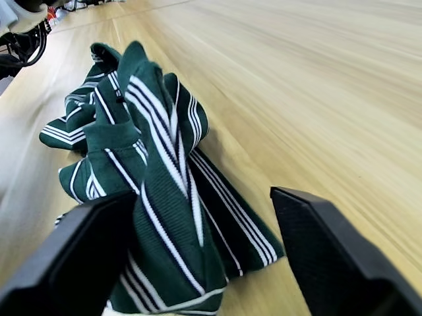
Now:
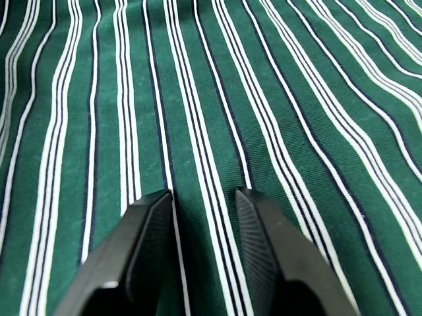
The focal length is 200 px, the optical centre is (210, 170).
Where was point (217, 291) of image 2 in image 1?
moved
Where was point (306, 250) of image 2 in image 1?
on the gripper
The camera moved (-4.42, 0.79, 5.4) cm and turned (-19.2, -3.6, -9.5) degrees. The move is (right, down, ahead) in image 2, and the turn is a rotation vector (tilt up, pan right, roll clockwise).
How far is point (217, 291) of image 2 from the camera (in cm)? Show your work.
Same point in image 1: it moved, so can't triangulate
Estimated depth ~ 8.1 cm
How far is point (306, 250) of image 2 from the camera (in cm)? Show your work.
Same point in image 1: it moves with the camera, so can't triangulate
Estimated depth ~ 5.9 cm
